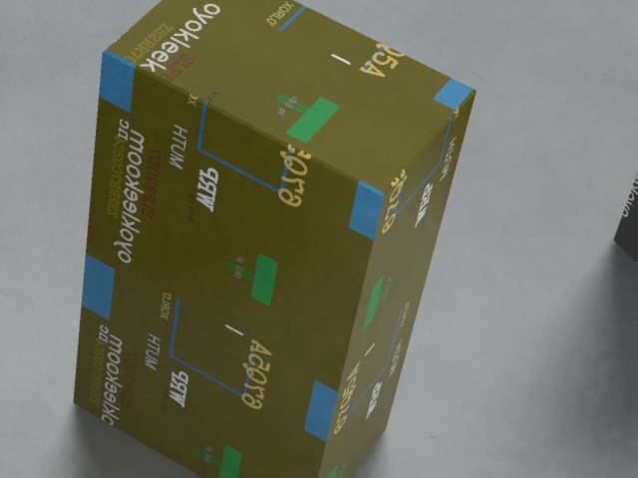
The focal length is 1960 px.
How far is the box at x=259, y=234 from me, looking through this camera?
Answer:
587 millimetres
Out of the spot at pixel x=261, y=320 and the spot at pixel x=38, y=299, which one is the farther away?
Answer:
The spot at pixel x=38, y=299
What is the Euclidean distance between the spot at pixel x=337, y=148 and the box at x=259, y=234?
Answer:
43 millimetres
Let me check the distance from the spot at pixel x=213, y=395 to the spot at pixel x=301, y=317.
Answer:
62 millimetres
I'd like the distance from the camera to the spot at pixel x=213, y=395.
Answer:
646 millimetres
Camera distance of the spot at pixel x=301, y=317?
Answer:
599 millimetres
